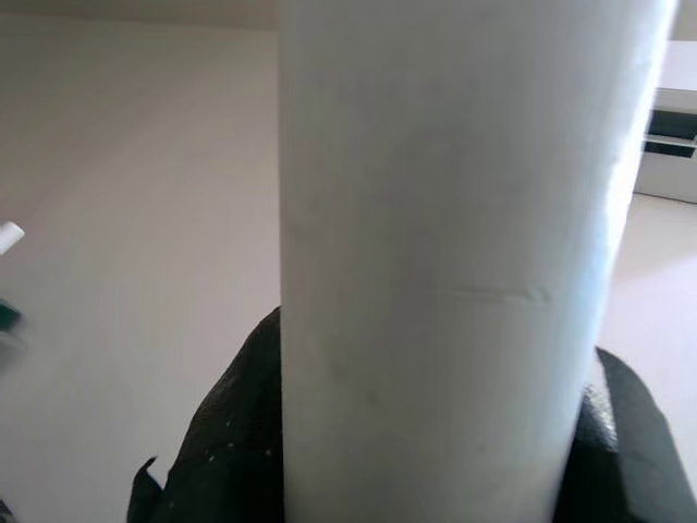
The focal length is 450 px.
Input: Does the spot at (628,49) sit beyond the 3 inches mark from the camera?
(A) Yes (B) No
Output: B
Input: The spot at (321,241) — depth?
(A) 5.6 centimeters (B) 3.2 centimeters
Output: A
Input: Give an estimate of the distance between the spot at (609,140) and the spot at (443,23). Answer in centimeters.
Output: 2.3 centimeters.
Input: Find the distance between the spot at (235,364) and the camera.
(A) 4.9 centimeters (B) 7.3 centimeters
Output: B
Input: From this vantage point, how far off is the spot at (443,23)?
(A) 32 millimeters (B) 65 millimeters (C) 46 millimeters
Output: C
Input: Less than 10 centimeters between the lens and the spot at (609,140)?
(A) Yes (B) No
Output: A
